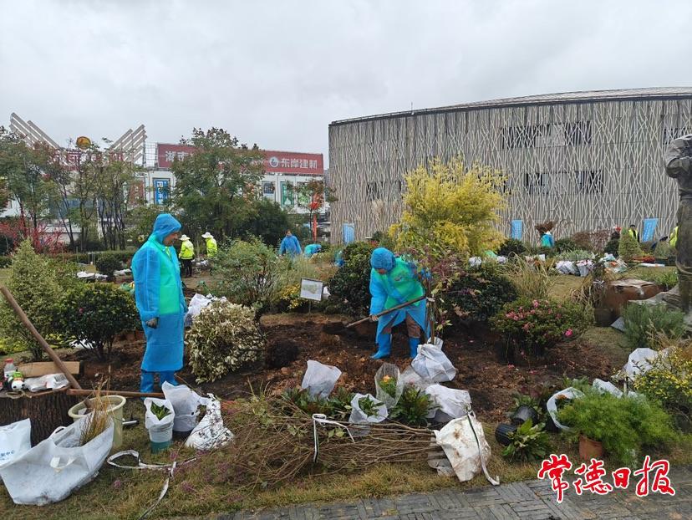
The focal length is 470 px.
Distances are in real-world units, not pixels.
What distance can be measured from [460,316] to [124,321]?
4.13m

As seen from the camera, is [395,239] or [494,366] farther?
[395,239]

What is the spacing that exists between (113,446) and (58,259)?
626cm

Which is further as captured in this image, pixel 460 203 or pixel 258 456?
pixel 460 203

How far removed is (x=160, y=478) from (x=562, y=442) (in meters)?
3.00

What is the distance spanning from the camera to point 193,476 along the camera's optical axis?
130 inches

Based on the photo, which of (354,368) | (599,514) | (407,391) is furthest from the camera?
(354,368)

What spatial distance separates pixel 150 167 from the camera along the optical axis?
39.8m

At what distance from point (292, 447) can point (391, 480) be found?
2.34ft

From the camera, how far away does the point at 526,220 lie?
27125 millimetres

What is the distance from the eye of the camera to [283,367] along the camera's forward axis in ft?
17.6

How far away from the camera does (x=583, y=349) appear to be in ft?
19.5

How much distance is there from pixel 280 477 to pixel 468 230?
501 centimetres

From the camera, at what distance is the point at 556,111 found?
26234mm

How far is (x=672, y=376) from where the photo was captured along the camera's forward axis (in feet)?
12.1

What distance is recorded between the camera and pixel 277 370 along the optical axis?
5.33 meters

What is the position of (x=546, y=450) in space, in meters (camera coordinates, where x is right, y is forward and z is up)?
(1.50, 3.54, -1.42)

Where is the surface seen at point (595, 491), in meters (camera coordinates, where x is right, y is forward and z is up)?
(1.63, 3.10, -1.52)

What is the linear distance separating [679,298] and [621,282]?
117cm

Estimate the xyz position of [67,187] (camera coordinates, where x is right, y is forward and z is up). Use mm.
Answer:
(-13283, 22594, 3445)

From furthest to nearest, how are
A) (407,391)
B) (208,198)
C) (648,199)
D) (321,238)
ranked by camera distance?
(321,238), (648,199), (208,198), (407,391)

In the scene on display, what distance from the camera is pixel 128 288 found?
8.10 meters

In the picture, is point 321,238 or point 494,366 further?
point 321,238
